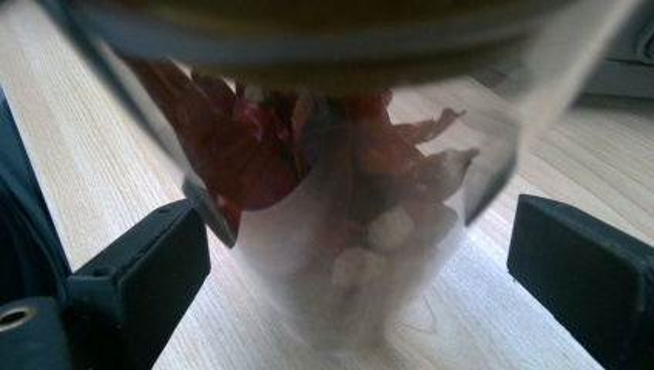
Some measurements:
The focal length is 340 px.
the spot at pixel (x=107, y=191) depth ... 7 inches.
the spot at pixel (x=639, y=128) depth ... 8 inches.
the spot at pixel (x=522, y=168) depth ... 7 inches.
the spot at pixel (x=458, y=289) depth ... 6 inches.
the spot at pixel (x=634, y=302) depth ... 2 inches.
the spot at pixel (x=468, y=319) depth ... 6 inches.
